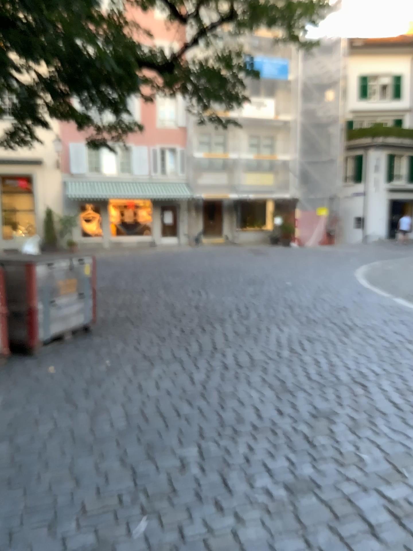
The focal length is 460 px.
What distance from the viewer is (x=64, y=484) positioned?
247 centimetres

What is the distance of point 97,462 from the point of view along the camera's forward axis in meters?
2.70

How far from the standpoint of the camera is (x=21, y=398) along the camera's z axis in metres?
3.68

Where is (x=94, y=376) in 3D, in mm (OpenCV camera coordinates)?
(-1010, 975, 4199)

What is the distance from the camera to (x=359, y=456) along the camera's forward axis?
2.73 meters

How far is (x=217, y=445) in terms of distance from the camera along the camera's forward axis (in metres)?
2.89

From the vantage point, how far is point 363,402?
140 inches

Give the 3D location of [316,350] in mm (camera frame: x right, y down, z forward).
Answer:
(1193, 877, 4977)

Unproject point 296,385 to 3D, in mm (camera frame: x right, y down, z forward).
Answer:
(784, 995, 3965)

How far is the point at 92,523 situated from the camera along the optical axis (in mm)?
2148

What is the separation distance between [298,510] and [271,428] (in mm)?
912

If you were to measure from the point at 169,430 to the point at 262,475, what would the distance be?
81 centimetres

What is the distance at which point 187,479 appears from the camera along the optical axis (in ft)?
8.21

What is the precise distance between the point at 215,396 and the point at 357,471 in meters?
1.41

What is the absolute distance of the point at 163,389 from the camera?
3.90m
